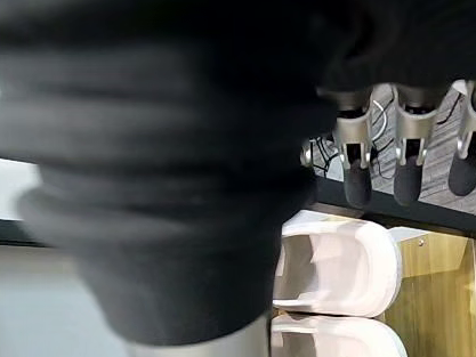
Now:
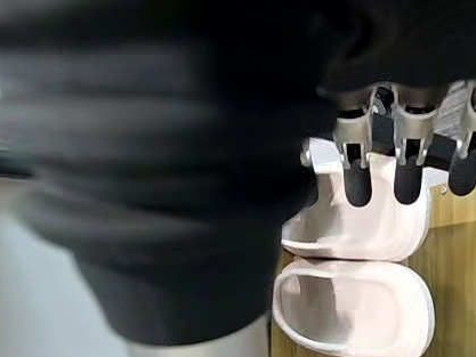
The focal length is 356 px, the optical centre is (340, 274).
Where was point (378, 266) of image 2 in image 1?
[354, 322]
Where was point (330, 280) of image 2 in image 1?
[311, 335]
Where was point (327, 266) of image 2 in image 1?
[307, 321]
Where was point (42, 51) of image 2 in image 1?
on the gripper
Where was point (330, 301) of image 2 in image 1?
out of view
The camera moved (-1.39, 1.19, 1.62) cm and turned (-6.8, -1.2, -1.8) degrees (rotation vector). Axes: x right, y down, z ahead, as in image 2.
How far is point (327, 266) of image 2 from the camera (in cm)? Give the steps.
In image 1: (307, 321)
Lens distortion: small
Corrected for the turn = (307, 321) rotated by (6.8, 1.2, 1.8) degrees = (314, 278)
Disparity in x = 314 - 327 = -13 px
Pixels from centre = 314 - 340 = -26 px
Depth = (focal length * move right - pixels from centre * move ahead) / disparity = (356 * (-1.39) - (-26) * 1.62) / (-13) = (-494.84 - (-42.12)) / (-13) = -452.72 / (-13) = 34.8 cm
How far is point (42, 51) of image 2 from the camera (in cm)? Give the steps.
In image 1: it moves with the camera, so can't triangulate
Depth ≈ 3.9 cm
